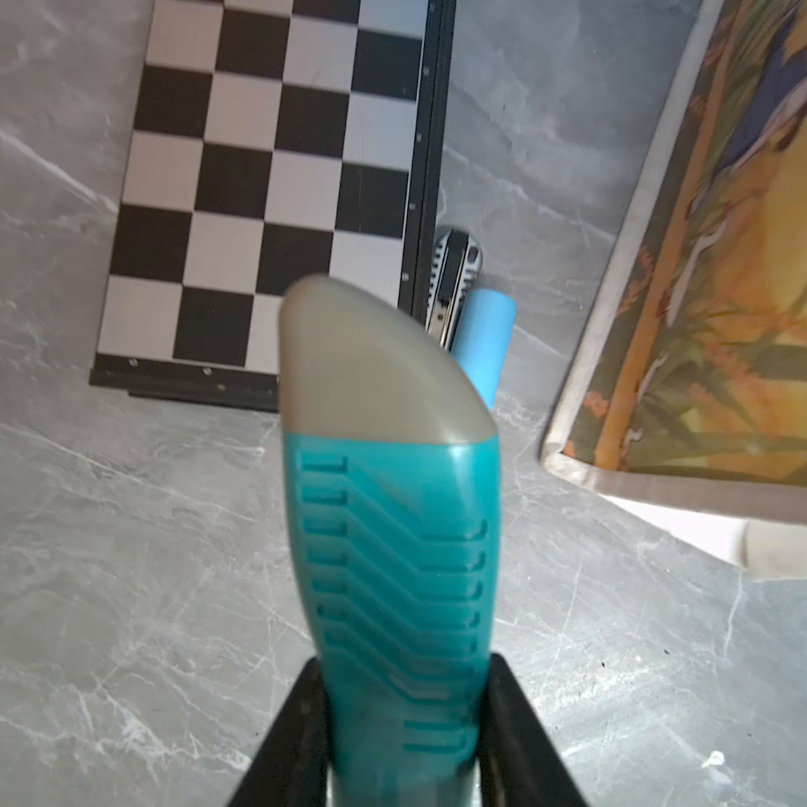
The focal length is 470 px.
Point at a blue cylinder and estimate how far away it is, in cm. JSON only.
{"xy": [484, 331], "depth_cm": 25.1}
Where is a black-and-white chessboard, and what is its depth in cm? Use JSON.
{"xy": [288, 127], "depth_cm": 24.4}
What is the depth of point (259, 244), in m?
0.237
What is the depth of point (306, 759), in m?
0.066
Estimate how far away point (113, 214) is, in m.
0.270
